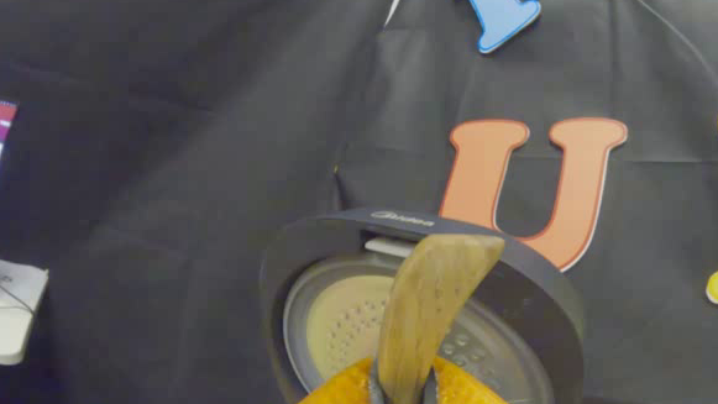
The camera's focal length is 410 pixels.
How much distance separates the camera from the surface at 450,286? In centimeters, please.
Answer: approx. 11.4 centimeters
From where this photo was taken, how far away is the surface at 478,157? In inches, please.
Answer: approx. 25.6 inches
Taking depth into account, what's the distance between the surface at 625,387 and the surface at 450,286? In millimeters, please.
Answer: approx. 470 millimeters
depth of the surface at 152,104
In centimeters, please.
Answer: approx. 75.7 centimeters
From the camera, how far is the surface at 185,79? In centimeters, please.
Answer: approx. 76.7 centimeters
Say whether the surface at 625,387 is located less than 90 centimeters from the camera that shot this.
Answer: yes
